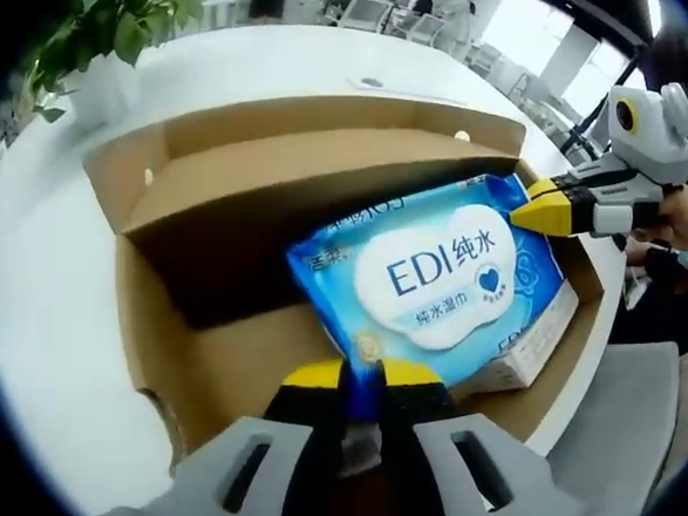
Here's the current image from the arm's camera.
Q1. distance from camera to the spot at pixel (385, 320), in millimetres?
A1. 120 millimetres.

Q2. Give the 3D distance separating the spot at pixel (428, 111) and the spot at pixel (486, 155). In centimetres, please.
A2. 14.7 centimetres.

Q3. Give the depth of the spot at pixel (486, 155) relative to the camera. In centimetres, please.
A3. 15.6 centimetres.

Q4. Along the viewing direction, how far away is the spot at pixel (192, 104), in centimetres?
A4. 25.1 centimetres.

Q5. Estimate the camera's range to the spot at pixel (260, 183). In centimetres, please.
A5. 9.8 centimetres.

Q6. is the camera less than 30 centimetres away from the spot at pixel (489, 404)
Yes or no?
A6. Yes.

